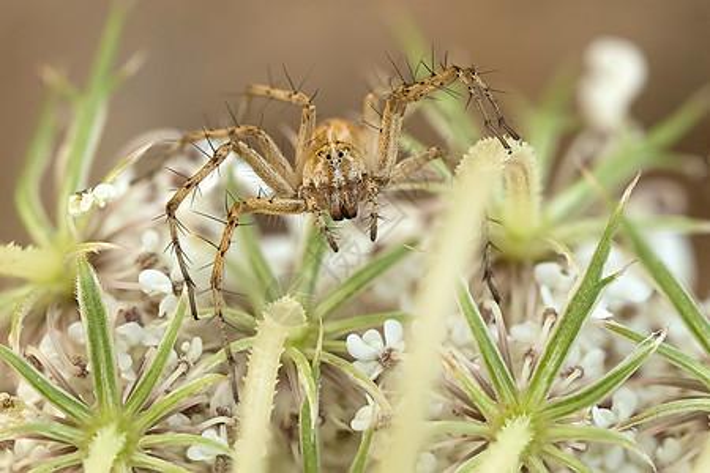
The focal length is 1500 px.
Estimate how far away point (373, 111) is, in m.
0.076
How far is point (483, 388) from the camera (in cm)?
6.1
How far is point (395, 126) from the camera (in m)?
0.072
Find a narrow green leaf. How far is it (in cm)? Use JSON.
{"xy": [575, 314], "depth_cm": 6.0}
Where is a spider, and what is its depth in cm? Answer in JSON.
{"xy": [321, 161], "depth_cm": 7.0}
